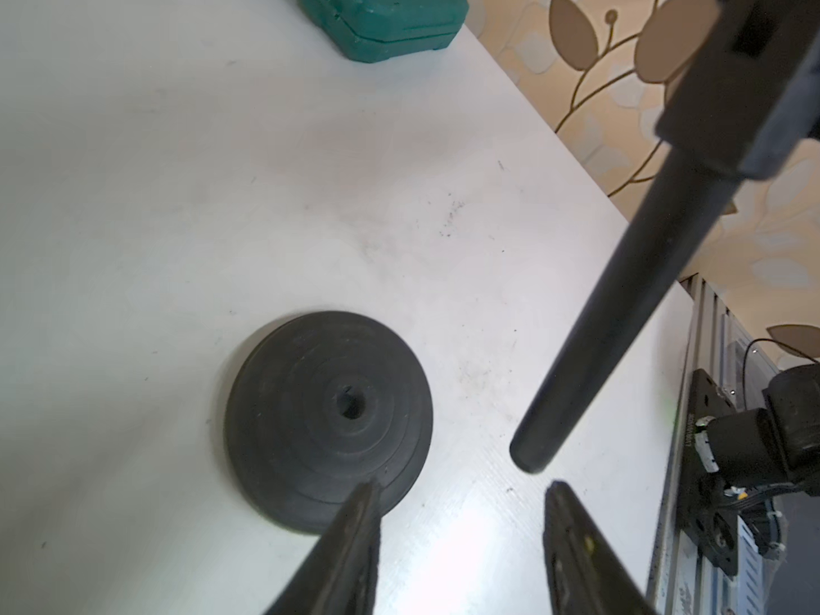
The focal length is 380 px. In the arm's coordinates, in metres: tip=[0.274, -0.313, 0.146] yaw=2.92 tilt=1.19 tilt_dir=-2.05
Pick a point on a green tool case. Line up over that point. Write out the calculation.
Green tool case: pixel (384, 1)
Where the gripper would land: (320, 543)
Error right in the image ≈ -0.049 m (measured in the arm's xy plane; from this camera angle, the point appears right of the landing spot)
Error up in the image ≈ 0.380 m
Image right, in the arm's axes = (cos(yaw), sin(yaw)) = (cos(2.92), sin(2.92)) = (-0.976, 0.220)
Image up, in the arm's axes = (-sin(yaw), cos(yaw)) = (-0.220, -0.976)
Move = error right × image right + error up × image up = -0.049 × (-0.976, 0.220) + 0.380 × (-0.220, -0.976) = (-0.036, -0.382) m
New position = tip + move = (0.274, -0.313) + (-0.036, -0.382) = (0.238, -0.695) m
Length of the move = √((-0.036)² + (-0.382)²) = 0.384 m
Already lined up (within 0.02 m)? 0.384 ≥ 0.02, so no
